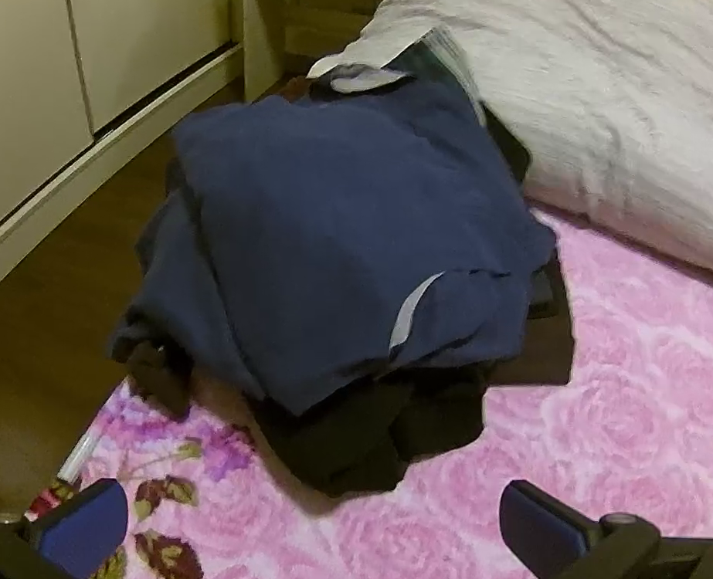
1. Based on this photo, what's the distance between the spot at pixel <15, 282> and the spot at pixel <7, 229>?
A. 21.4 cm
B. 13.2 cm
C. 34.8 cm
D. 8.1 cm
B.
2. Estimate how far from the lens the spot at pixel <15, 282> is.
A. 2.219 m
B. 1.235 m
B.
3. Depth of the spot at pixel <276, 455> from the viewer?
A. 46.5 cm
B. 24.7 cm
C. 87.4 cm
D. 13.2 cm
A.
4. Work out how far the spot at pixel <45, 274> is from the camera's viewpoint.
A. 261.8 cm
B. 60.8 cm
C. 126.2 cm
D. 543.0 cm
C.
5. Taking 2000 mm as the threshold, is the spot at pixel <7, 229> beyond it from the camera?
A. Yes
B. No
B.
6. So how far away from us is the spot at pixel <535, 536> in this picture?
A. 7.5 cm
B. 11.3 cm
B.
